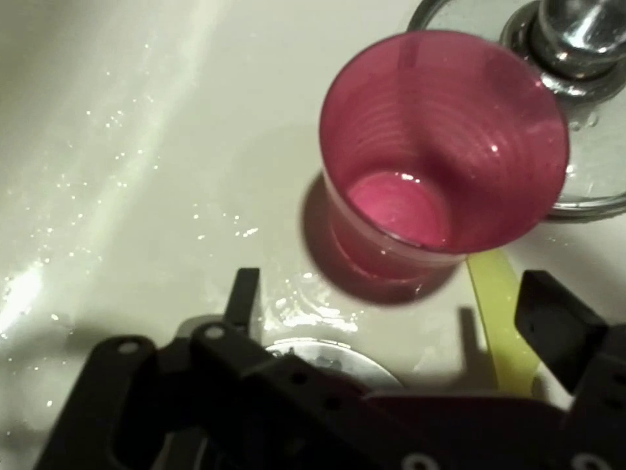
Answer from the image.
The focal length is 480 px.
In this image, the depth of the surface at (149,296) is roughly 207 millimetres.
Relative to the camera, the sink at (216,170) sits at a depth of 229 millimetres.
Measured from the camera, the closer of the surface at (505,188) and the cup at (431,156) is the surface at (505,188).
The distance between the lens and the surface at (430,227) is 223 millimetres.
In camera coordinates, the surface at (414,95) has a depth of 182 millimetres.
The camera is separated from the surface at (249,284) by 142 millimetres.
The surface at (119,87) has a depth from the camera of 237 millimetres.
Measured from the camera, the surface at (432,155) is 212 millimetres away.
